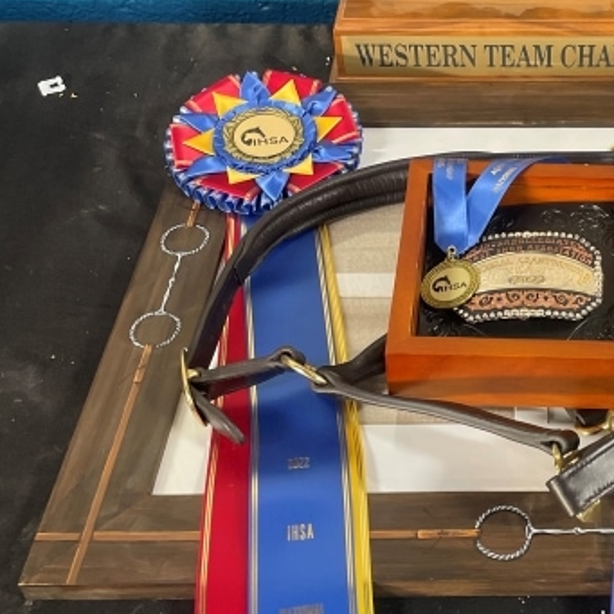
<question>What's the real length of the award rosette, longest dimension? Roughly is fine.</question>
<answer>15 centimetres</answer>
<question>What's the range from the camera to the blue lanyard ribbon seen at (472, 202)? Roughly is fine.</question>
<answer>107 centimetres</answer>
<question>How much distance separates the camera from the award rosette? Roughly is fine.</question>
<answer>120 centimetres</answer>
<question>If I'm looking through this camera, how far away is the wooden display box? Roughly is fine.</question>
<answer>97 centimetres</answer>
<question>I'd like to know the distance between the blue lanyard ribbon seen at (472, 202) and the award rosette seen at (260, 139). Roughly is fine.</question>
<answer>22 centimetres</answer>
